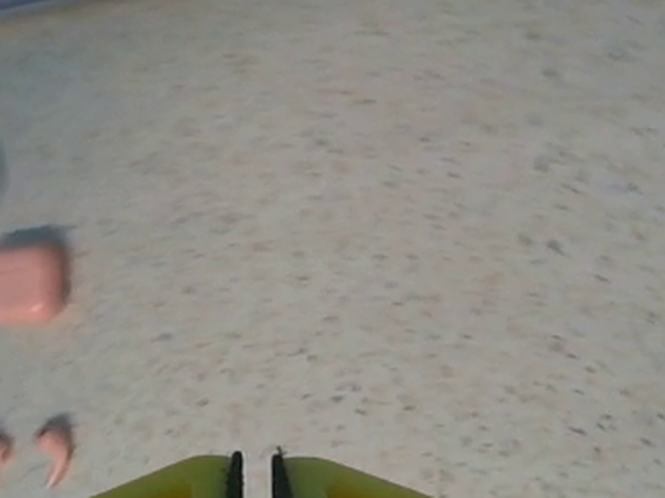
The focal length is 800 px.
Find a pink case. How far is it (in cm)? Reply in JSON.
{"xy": [21, 281], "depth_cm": 42.9}
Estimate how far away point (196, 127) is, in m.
0.405
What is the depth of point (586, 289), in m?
0.294
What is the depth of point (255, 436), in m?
0.360
